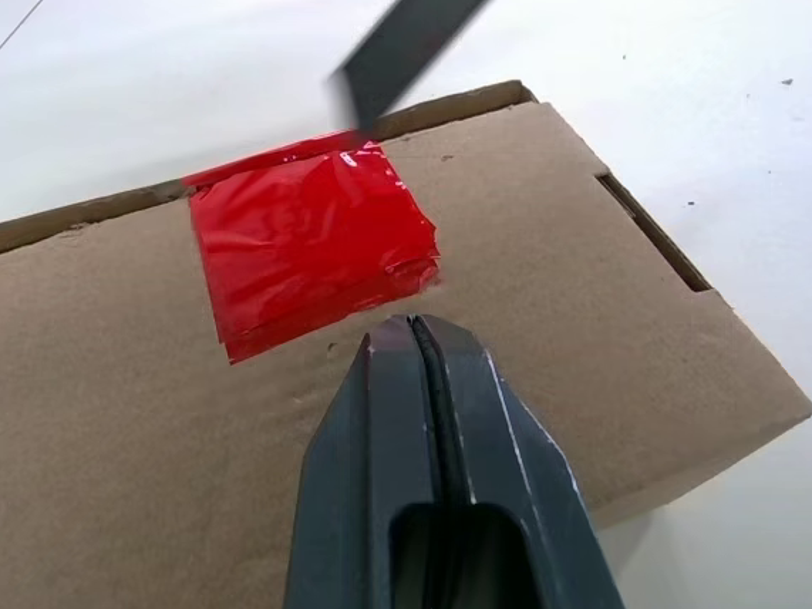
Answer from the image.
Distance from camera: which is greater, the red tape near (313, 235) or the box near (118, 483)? The red tape.
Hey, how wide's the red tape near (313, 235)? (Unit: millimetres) 46 mm.
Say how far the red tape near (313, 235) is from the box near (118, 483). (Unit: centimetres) 5.8 cm.
